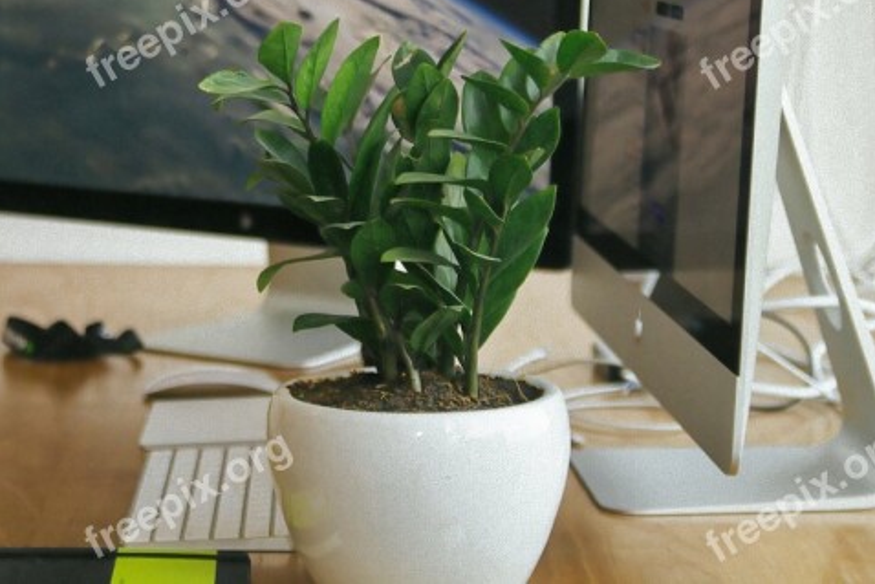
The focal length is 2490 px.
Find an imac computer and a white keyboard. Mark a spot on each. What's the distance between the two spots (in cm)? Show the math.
Imac computer: pixel (705, 130), depth ≈ 159.2 cm
White keyboard: pixel (209, 478), depth ≈ 171.6 cm
Difference across the image ≈ 40.0 cm
Depth difference = 171.6 − 159.2 = 12.4 cm
Total distance = √(difference across the image² + depth difference²) = √(40.0² + 12.4²) = 41.9 cm
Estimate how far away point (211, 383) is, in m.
1.937
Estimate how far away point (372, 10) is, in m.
1.979
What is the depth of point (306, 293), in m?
2.117
